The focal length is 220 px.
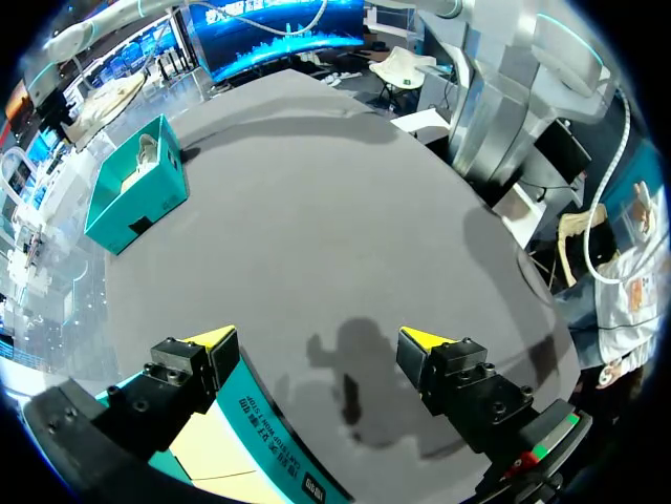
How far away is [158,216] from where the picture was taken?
0.45m

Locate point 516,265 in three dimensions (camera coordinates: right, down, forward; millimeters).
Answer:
(423, 31, 367)

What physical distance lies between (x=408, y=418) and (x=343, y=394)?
121 mm

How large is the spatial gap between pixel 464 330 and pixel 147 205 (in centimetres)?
73.7

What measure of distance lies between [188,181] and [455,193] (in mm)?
694

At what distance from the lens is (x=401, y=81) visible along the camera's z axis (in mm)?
1526

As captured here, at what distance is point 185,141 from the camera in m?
0.60

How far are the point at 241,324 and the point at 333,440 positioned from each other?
0.834ft

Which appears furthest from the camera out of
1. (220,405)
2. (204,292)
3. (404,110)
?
(404,110)

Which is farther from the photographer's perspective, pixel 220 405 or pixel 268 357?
pixel 268 357

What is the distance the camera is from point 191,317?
355 millimetres

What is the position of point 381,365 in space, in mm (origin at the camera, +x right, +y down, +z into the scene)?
(84, 182, 314)

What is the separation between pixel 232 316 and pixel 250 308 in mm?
38

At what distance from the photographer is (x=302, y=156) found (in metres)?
0.51

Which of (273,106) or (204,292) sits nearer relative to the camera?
(204,292)

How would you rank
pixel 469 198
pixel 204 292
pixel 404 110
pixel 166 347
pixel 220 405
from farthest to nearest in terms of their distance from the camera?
pixel 404 110
pixel 469 198
pixel 204 292
pixel 220 405
pixel 166 347

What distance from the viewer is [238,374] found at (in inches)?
10.76

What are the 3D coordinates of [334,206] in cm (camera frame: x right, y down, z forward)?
(1.3, -9.1, 44.2)

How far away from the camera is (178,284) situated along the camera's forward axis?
0.39 metres

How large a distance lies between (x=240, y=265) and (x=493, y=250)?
1.718ft

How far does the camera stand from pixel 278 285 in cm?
37.9

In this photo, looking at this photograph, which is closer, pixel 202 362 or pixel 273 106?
pixel 202 362

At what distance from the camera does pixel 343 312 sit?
354 millimetres
